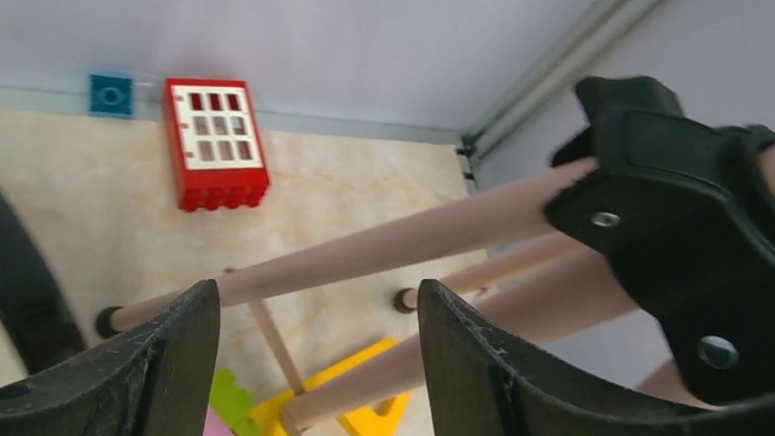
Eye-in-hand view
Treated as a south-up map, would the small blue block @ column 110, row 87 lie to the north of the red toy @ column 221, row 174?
no
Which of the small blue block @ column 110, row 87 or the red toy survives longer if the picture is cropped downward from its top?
the red toy
